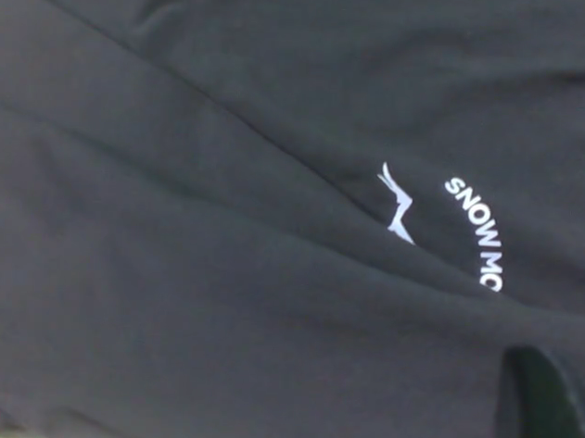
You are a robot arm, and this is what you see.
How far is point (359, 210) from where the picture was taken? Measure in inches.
roughly 14.7 inches
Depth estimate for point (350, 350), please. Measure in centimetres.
roughly 35.3 centimetres
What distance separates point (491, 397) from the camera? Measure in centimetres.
roughly 34.4 centimetres
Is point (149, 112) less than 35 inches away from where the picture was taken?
yes
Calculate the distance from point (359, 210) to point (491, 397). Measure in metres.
roughly 0.097 metres
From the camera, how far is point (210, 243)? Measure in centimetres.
roughly 37.0 centimetres
